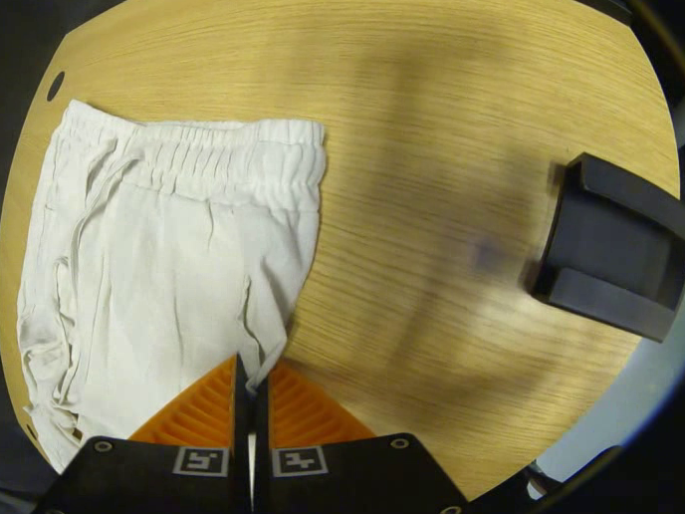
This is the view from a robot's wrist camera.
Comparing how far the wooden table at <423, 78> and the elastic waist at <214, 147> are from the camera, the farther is the elastic waist.
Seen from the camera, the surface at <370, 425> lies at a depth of 136 mm.
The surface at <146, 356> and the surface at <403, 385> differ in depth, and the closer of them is the surface at <403, 385>.
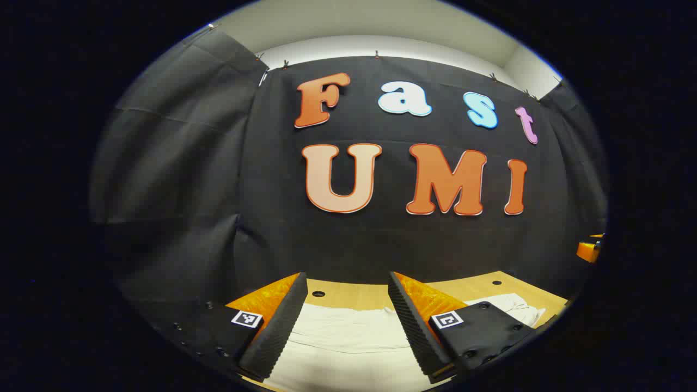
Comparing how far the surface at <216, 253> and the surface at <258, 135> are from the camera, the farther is the surface at <258, 135>.
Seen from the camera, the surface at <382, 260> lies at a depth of 701 mm.
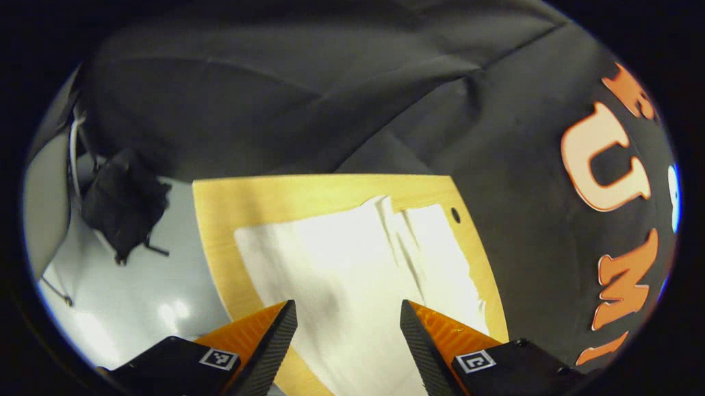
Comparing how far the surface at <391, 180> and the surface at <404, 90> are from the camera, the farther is the surface at <404, 90>.
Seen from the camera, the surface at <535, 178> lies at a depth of 473 mm.
